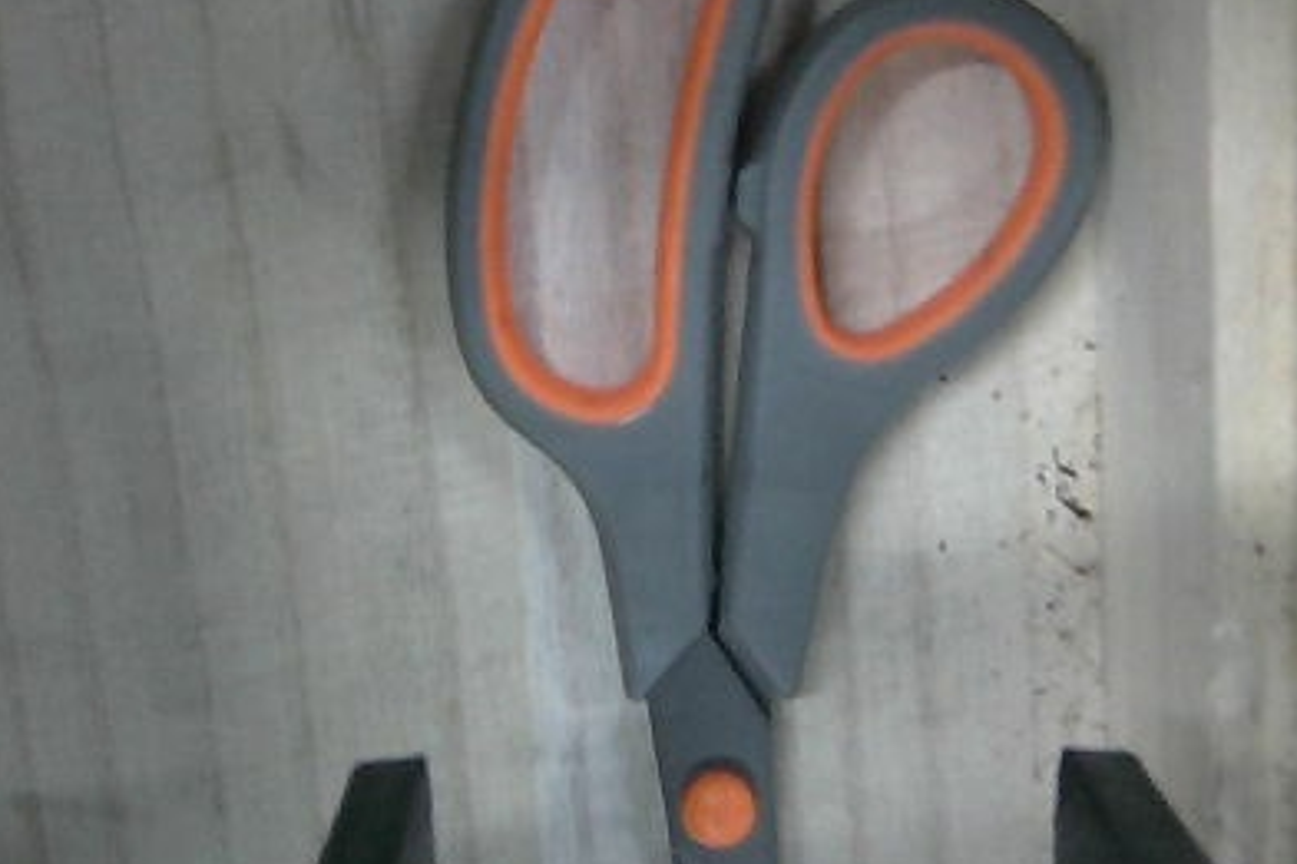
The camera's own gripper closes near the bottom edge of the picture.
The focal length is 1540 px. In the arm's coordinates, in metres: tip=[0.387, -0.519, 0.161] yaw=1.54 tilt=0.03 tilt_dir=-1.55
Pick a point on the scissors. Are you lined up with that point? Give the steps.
Scissors: pixel (722, 577)
Spot straight below the gripper: (725, 682)
Offset right in the picture ≈ 0.001 m
Offset up in the picture ≈ 0.014 m
Picture right, in the arm's axes = (cos(yaw), sin(yaw)) = (cos(1.54), sin(1.54)) = (0.031, 1.000)
Picture up, in the arm's axes = (-sin(yaw), cos(yaw)) = (-1.000, 0.031)
Move = offset right × picture right + offset up × picture up = 0.001 × (0.031, 1.000) + 0.014 × (-1.000, 0.031) = (-0.014, 0.001) m
Goal = tip + move = (0.387, -0.519) + (-0.014, 0.001) = (0.373, -0.518) m
Length of the move = √((-0.014)² + 0.001²) = 0.014 m
Lined up (within 0.02 m)? 0.014 < 0.02, so yes
